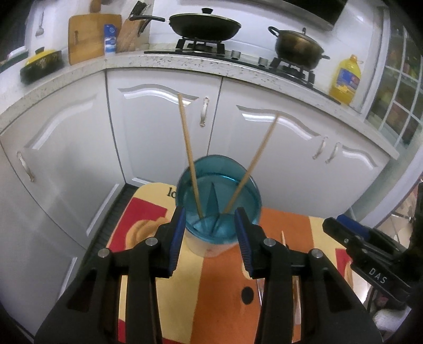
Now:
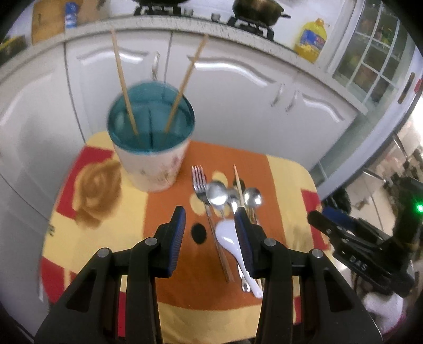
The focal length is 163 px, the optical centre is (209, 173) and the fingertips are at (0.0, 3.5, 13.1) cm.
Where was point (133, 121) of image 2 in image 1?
[198, 197]
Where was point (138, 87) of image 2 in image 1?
[204, 159]
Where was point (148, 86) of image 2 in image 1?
[213, 159]
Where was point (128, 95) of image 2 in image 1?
[195, 169]
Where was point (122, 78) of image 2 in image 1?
[189, 148]
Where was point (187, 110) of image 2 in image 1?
[253, 191]
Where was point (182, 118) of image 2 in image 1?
[246, 197]
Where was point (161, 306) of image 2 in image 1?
out of view
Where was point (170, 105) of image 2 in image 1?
[236, 182]
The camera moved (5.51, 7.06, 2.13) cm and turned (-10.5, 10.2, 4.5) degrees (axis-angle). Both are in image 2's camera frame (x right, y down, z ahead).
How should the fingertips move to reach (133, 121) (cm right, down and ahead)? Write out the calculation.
Same point in image 1: (198, 197)
Lens distortion: too large to triangulate
Estimated depth: about 21.8 cm
Right of the camera: about -11.4 cm
Down from the camera: about -7.9 cm
From the fingertips = (right, down, depth) - fingertips = (-11.4, -7.9, 21.8) - (0.0, 3.5, 13.1) = (-11.4, -11.4, 8.7) cm
Would the fingertips close on that exact spot? no
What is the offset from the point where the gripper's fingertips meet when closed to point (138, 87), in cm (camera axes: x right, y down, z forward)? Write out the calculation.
Same point in image 1: (204, 159)
Lens distortion: too large to triangulate
Estimated depth: about 20.6 cm
Right of the camera: about -10.7 cm
Down from the camera: about -13.0 cm
From the fingertips = (right, down, depth) - fingertips = (-10.7, -13.0, 20.6) - (0.0, 3.5, 13.1) = (-10.7, -16.5, 7.5) cm
Would the fingertips close on that exact spot? no
